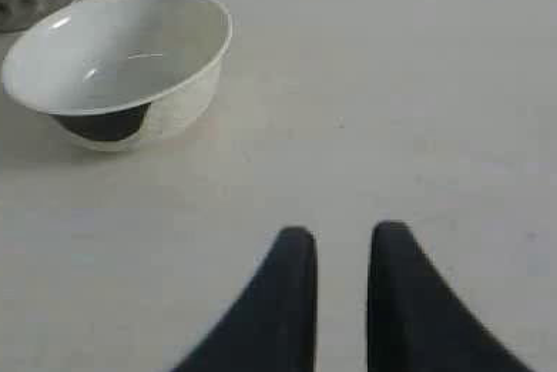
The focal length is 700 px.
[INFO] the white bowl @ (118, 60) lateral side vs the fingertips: left
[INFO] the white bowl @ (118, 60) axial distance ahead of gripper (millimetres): 347
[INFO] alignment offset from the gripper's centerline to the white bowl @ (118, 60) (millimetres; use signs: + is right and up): (-145, -75)
